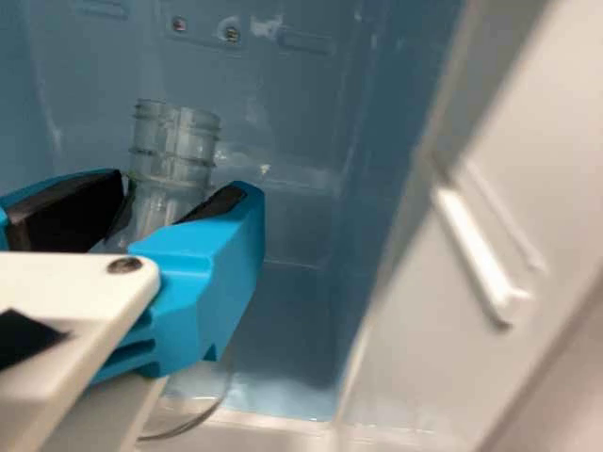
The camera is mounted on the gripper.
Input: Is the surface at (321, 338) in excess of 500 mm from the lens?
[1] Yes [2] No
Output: 2
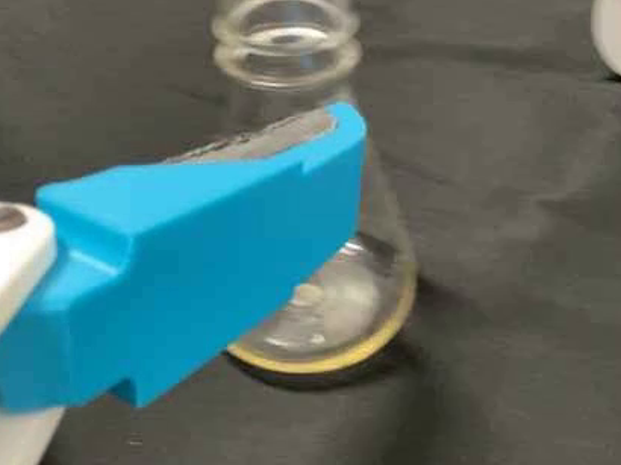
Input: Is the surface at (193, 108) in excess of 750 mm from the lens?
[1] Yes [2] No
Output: 2
